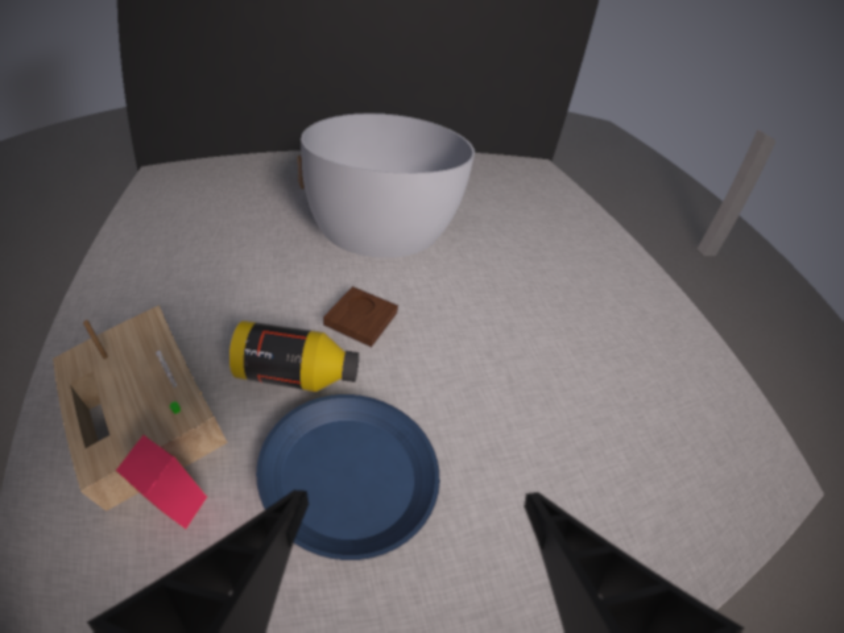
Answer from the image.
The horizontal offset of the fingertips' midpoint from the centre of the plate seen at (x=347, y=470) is 99 millimetres.
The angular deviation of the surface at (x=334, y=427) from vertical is 88°.
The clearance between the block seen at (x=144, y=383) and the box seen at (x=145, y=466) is 7 millimetres.
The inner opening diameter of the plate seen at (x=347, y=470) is 150 millimetres.
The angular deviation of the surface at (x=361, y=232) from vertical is 14°.
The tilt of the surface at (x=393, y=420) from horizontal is 40°.
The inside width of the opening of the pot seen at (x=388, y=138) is 241 millimetres.
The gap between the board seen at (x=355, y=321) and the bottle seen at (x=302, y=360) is 40 millimetres.
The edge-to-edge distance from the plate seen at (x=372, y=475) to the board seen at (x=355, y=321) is 76 millimetres.
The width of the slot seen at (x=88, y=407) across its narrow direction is 29 millimetres.
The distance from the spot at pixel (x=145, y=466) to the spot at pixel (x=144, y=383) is 114 millimetres.
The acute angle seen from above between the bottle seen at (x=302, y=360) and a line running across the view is 3°.
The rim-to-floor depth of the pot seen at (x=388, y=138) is 136 millimetres.
